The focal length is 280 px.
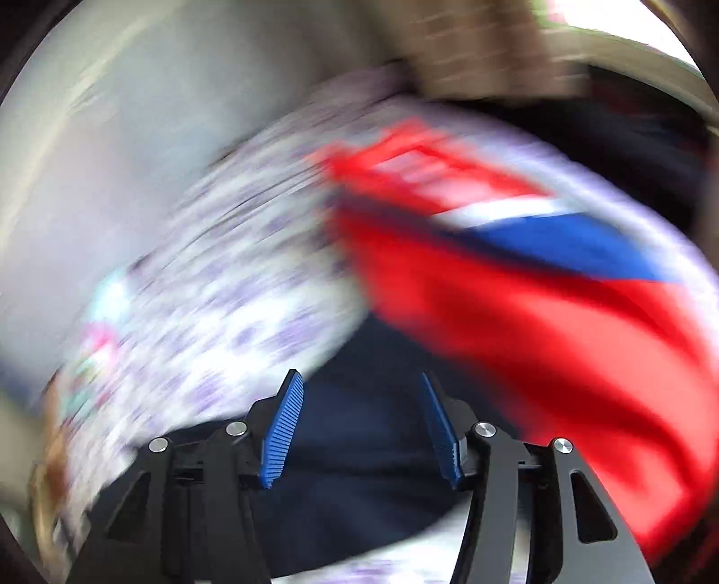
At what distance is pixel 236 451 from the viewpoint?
0.220 feet

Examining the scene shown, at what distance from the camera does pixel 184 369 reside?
37.5cm

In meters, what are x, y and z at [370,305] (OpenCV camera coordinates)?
(0.009, -0.002, 0.293)

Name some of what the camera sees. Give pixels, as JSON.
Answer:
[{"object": "red garment", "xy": [561, 314]}]

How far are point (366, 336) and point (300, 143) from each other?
1.718 feet

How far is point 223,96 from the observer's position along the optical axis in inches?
17.94

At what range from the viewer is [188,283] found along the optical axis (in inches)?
21.57

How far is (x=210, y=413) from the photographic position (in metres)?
0.300

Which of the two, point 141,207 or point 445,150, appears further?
point 141,207

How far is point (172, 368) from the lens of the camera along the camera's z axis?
394 mm

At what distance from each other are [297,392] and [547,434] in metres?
0.181

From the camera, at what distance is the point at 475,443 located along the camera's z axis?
7.2 cm

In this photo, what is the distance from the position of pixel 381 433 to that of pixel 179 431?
300 millimetres

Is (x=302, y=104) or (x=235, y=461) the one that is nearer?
(x=235, y=461)

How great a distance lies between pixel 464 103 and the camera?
0.419m

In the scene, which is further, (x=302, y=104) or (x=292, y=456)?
(x=302, y=104)

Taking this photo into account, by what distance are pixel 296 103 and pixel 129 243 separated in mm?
657

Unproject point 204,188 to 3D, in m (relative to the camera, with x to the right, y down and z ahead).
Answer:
(-0.407, -0.304, 0.585)
